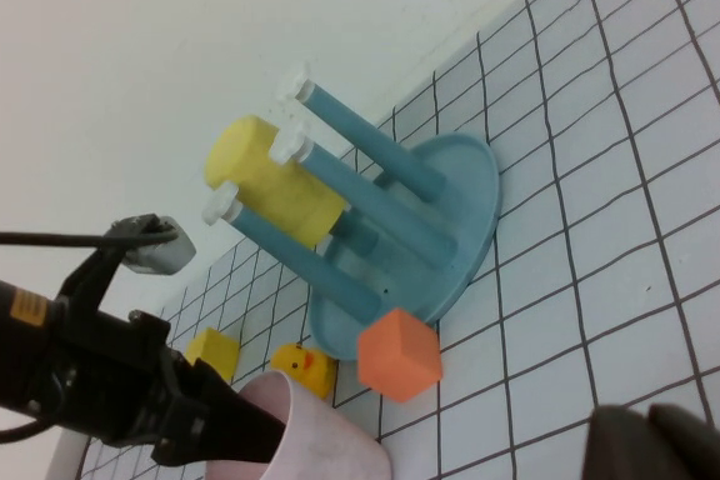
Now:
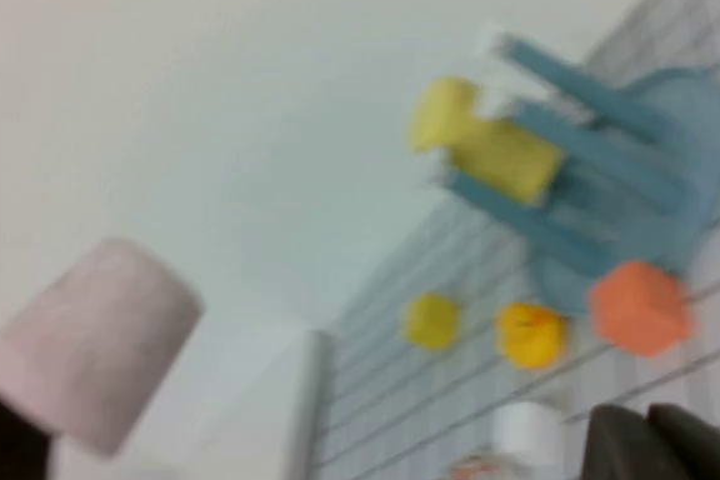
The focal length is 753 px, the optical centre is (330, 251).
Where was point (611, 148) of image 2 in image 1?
[389, 202]
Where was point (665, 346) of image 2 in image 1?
[420, 395]
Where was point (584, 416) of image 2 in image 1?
[342, 460]
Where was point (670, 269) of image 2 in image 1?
[432, 322]
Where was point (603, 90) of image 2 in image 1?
[389, 147]
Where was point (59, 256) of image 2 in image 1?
out of view
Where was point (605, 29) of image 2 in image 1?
[403, 92]
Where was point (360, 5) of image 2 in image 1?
[172, 28]
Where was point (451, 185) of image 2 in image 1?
[237, 219]
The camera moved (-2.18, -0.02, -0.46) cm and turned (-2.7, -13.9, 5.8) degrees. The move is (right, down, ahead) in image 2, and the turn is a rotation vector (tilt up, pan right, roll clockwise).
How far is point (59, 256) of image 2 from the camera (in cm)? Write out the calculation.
In image 1: out of view, so can't triangulate
Depth ≈ 89.2 cm
